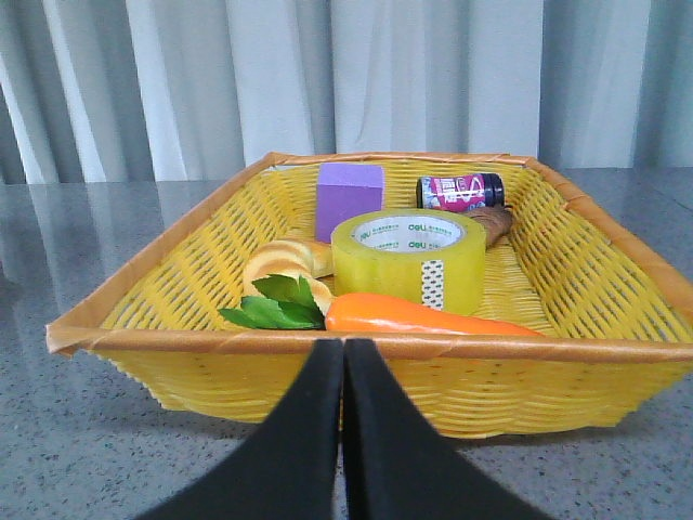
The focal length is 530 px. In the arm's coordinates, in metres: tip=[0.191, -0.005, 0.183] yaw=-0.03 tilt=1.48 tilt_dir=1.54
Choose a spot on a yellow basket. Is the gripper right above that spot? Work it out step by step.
Yellow basket: pixel (571, 276)
Spot straight below the gripper: below the picture
Offset right in the picture ≈ 0.144 m
Offset up in the picture ≈ 0.223 m
Picture right, in the arm's axes = (cos(yaw), sin(yaw)) = (cos(-0.03), sin(-0.03)) = (1.000, -0.030)
Picture up, in the arm's axes = (-sin(yaw), cos(yaw)) = (0.030, 1.000)
Move = offset right · picture right + offset up · picture up = 0.144 · (1.000, -0.030) + 0.223 · (0.030, 1.000) = (0.151, 0.219) m
Target = tip + move = (0.191, -0.005) + (0.151, 0.219) = (0.342, 0.214) m
Length of the move = √(0.151² + 0.219²) = 0.266 m
Lined up (within 0.02 m)? 0.266 ≥ 0.02, so no
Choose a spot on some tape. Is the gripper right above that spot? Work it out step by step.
Tape: pixel (415, 255)
Spot straight below the gripper: below the picture
Offset right in the picture ≈ 0.040 m
Offset up in the picture ≈ 0.213 m
Picture right, in the arm's axes = (cos(yaw), sin(yaw)) = (cos(-0.03), sin(-0.03)) = (1.000, -0.030)
Picture up, in the arm's axes = (-sin(yaw), cos(yaw)) = (0.030, 1.000)
Move = offset right · picture right + offset up · picture up = 0.040 · (1.000, -0.030) + 0.213 · (0.030, 1.000) = (0.046, 0.212) m
Target = tip + move = (0.191, -0.005) + (0.046, 0.212) = (0.237, 0.207) m
Length of the move = √(0.046² + 0.212²) = 0.217 m
Lined up (within 0.02 m)? 0.217 ≥ 0.02, so no
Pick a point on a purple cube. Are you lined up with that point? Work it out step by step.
Purple cube: pixel (350, 189)
Spot straight below the gripper: below the picture
Offset right in the picture ≈ -0.002 m
Offset up in the picture ≈ 0.351 m
Picture right, in the arm's axes = (cos(yaw), sin(yaw)) = (cos(-0.03), sin(-0.03)) = (1.000, -0.030)
Picture up, in the arm's axes = (-sin(yaw), cos(yaw)) = (0.030, 1.000)
Move = offset right · picture right + offset up · picture up = -0.002 · (1.000, -0.030) + 0.351 · (0.030, 1.000) = (0.009, 0.351) m
Target = tip + move = (0.191, -0.005) + (0.009, 0.351) = (0.200, 0.346) m
Length of the move = √(0.009² + 0.351²) = 0.351 m
Lined up (within 0.02 m)? 0.351 ≥ 0.02, so no
